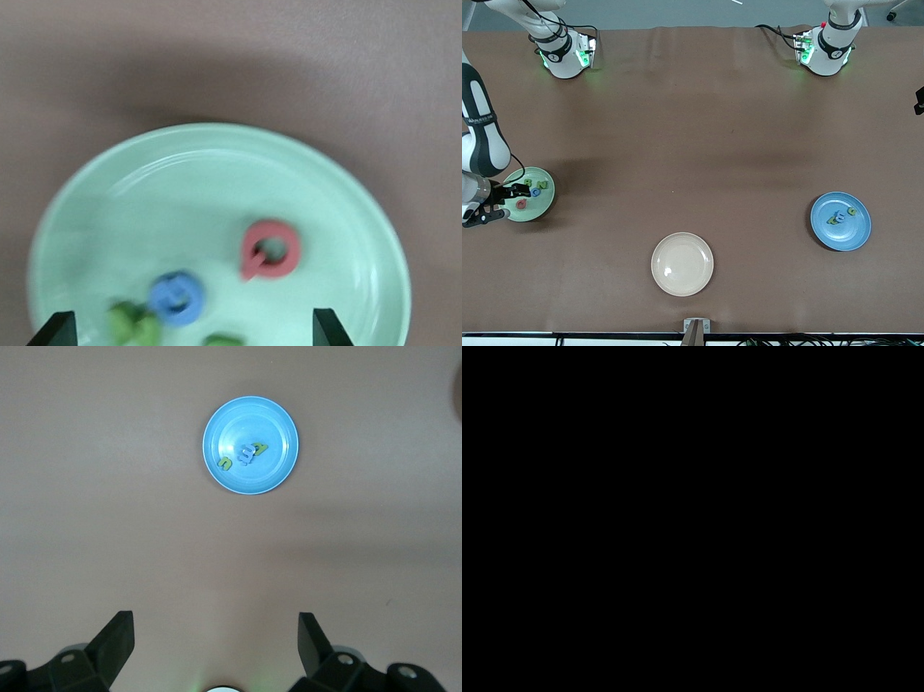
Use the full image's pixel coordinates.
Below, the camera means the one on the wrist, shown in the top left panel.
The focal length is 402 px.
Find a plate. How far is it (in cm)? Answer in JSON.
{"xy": [177, 190], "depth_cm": 21.8}
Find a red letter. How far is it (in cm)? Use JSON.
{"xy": [270, 250], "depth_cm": 22.0}
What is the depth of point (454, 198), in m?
0.207
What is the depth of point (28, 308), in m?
0.253
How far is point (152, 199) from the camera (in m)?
0.220
